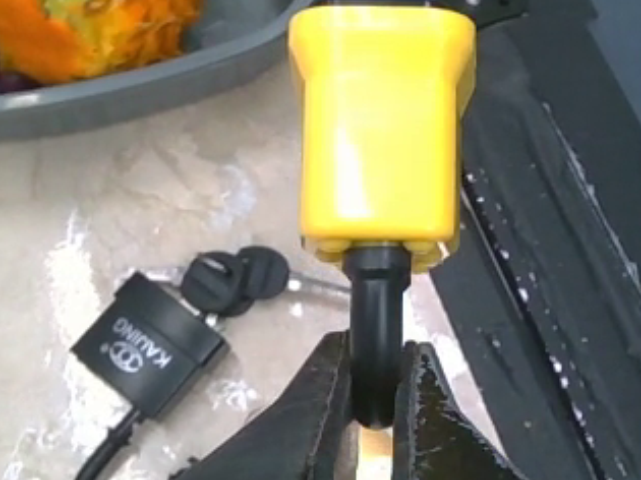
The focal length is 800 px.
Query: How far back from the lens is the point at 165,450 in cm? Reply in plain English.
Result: 37.8 cm.
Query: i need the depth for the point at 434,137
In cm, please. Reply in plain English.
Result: About 11.2 cm from the camera.
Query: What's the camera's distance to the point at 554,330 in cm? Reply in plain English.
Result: The point at 554,330 sits about 40.2 cm away.
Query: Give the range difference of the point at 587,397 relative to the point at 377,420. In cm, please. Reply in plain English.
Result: by 26.5 cm
